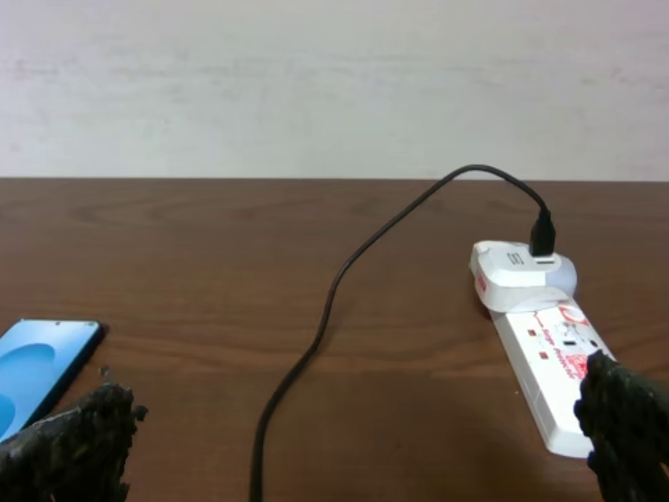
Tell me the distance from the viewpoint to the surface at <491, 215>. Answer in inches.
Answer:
About 20.5 inches
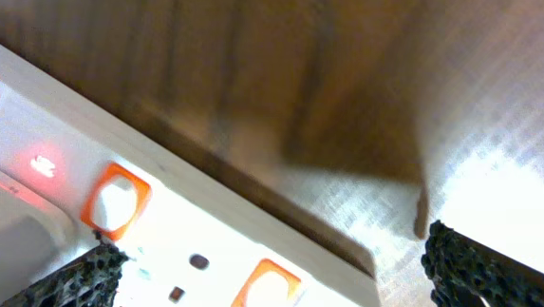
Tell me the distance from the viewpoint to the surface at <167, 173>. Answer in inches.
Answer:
About 3.8 inches
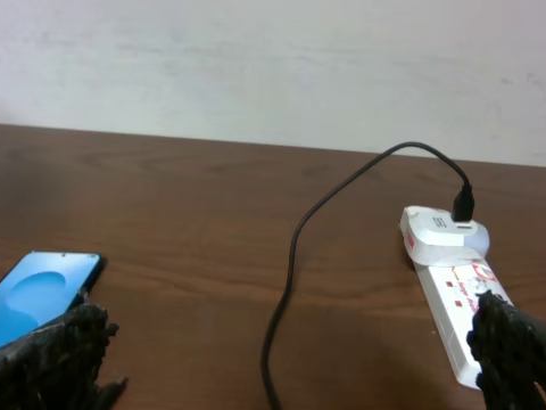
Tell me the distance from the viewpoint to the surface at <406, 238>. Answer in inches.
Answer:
About 14.3 inches
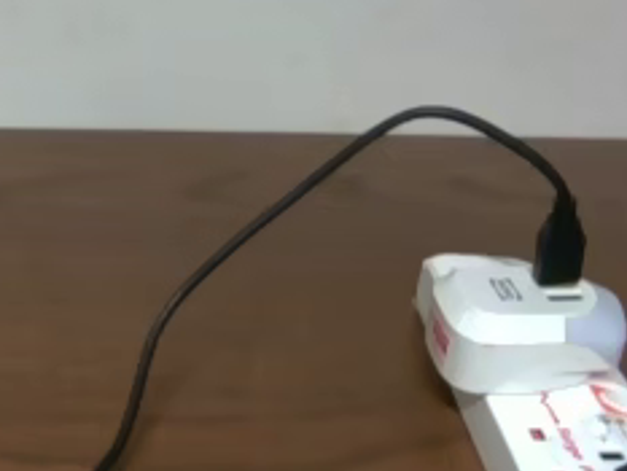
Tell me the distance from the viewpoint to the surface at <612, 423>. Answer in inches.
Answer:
About 13.6 inches
